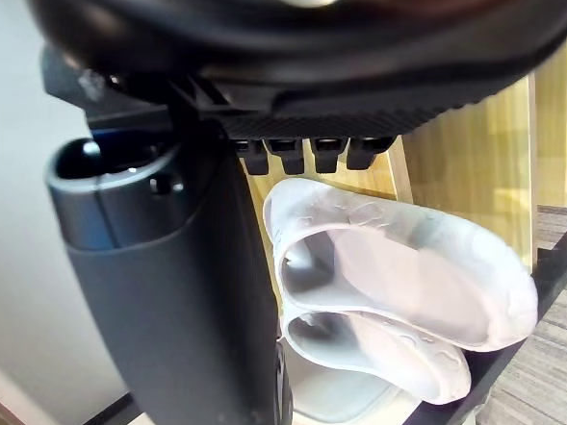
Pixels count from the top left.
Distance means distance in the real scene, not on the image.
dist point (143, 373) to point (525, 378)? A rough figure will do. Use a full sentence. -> Point (143, 373) and point (525, 378) sit about 1010 millimeters from each other.
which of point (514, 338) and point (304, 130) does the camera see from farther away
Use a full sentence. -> Of point (514, 338) and point (304, 130), the one farther from the camera is point (514, 338).
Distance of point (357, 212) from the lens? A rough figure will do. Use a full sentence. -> The depth of point (357, 212) is 150 millimeters.
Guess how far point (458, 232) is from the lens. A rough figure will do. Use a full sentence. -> The depth of point (458, 232) is 129 millimeters.
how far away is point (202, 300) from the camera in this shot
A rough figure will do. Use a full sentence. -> From the viewpoint of this photo, point (202, 300) is 58 millimeters away.
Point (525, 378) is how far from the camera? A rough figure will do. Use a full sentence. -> Point (525, 378) has a depth from the camera of 713 millimeters.
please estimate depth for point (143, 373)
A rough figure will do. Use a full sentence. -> The camera depth at point (143, 373) is 65 millimeters.
